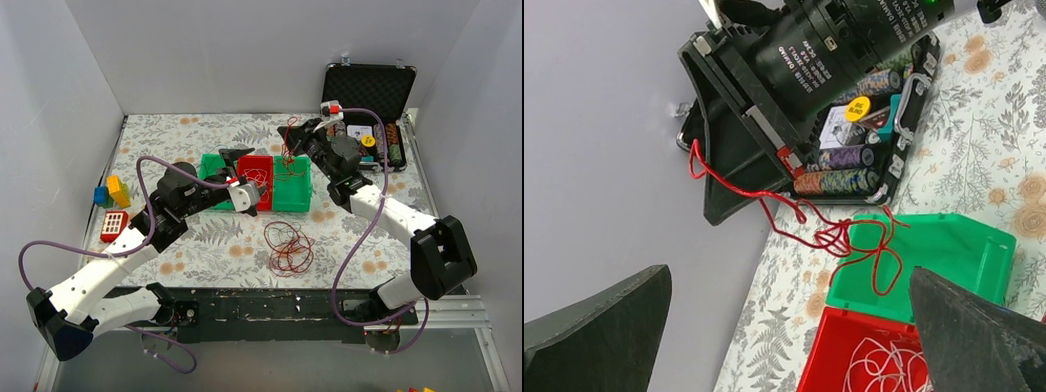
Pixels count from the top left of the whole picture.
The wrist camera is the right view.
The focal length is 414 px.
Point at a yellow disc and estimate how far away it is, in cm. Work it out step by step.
Position in the image: (858, 106)
Opposite edges: (846, 117), (870, 100)
Span in pixels = √((870 − 846)² + (117 − 100)²) = 29 px
True span ≈ 4.9 cm
Depth = focal length × true span / span in pixels = 414 × 4.9 / 29 = 70.0 cm
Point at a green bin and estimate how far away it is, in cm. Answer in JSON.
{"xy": [960, 255], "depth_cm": 48.2}
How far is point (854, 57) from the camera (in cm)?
22.5
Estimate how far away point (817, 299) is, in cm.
62.4
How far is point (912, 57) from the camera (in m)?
0.640
